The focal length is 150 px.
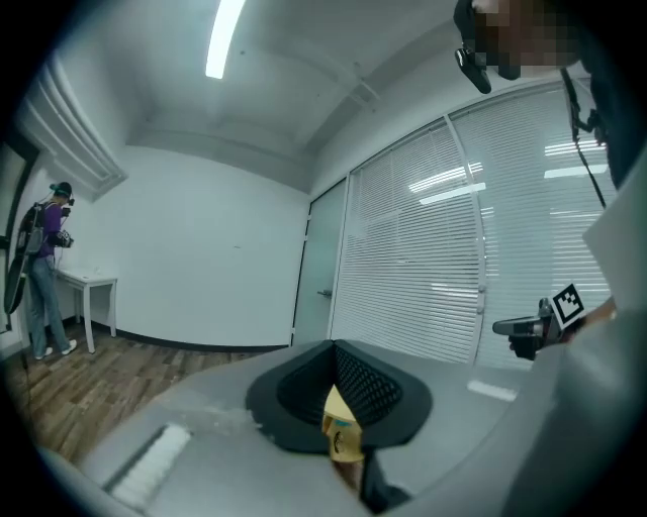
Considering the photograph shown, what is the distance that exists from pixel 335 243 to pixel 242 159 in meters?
1.822

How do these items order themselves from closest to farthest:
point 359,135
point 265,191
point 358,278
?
point 358,278, point 359,135, point 265,191

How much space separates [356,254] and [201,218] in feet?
5.970

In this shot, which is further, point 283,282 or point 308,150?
point 308,150

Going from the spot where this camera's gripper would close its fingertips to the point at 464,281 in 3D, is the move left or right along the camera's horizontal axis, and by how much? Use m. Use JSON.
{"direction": "right", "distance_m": 0.660}

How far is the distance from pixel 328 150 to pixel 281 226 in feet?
4.533

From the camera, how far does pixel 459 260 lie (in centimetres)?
62.8

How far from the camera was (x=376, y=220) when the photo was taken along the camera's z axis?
45.11 inches

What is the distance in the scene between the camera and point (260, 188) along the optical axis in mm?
1884

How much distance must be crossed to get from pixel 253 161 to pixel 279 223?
1030mm

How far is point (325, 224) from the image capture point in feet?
5.767

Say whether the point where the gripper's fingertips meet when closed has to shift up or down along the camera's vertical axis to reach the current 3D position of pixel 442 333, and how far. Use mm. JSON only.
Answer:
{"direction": "down", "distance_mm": 320}

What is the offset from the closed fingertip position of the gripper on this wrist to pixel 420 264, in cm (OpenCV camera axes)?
(53.1, -3.5, 70.2)

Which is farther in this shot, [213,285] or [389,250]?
[213,285]

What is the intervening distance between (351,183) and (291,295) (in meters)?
1.607

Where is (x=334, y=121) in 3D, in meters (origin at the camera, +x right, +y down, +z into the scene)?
(0.097, -2.058, 1.786)

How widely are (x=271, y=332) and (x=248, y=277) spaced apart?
81.3cm

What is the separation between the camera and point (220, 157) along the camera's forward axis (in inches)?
62.80

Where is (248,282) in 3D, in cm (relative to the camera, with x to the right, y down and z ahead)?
(-99.3, 26.8, 177.6)

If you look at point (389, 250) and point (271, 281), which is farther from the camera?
point (271, 281)

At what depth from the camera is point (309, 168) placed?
235.7 centimetres

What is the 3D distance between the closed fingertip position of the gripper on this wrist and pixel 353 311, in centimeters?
112.6

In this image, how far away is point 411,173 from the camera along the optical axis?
3.009ft

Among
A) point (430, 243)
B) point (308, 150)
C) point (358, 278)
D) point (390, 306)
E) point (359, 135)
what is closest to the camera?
point (430, 243)

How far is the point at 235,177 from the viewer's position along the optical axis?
170.2 centimetres

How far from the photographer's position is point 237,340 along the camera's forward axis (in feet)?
5.384

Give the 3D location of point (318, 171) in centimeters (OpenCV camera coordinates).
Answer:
(-13.3, -139.7, 216.5)
